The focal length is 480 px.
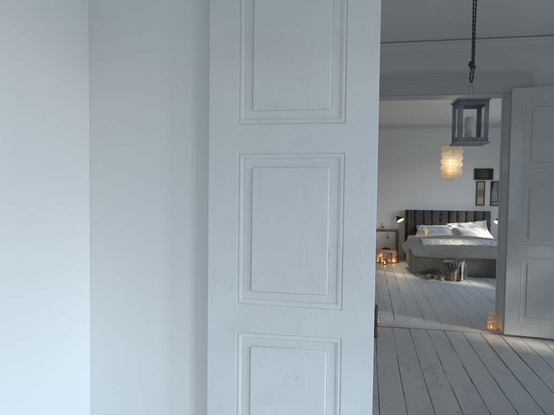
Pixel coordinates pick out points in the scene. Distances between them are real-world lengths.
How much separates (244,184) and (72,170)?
72 centimetres

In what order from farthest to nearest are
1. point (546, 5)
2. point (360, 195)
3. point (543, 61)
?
1. point (543, 61)
2. point (546, 5)
3. point (360, 195)

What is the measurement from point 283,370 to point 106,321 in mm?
823

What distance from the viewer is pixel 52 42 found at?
1.87 m

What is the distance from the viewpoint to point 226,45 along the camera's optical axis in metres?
1.93

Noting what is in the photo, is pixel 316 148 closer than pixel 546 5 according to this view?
Yes

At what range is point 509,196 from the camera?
456 centimetres

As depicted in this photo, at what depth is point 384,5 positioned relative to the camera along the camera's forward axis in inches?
150

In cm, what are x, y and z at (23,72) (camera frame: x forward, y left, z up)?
(172, 89, 48)

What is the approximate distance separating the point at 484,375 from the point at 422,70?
285cm

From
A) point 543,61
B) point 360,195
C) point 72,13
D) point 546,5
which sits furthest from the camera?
point 543,61

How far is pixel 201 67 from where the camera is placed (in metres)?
2.03

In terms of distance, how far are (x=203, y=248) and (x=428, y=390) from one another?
6.97ft

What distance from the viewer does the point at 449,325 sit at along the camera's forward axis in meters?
4.91

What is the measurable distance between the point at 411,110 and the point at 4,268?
308 inches

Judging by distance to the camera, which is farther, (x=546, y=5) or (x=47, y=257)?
(x=546, y=5)

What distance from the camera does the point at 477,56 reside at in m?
4.66

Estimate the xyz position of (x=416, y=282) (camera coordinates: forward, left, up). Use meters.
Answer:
(7.47, -2.16, -1.16)

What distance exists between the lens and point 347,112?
184 centimetres

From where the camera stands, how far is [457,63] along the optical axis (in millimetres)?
4696

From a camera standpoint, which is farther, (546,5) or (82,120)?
(546,5)

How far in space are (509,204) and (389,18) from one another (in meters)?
2.05

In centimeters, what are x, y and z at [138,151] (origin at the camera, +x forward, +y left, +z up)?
(209, 60, 24)
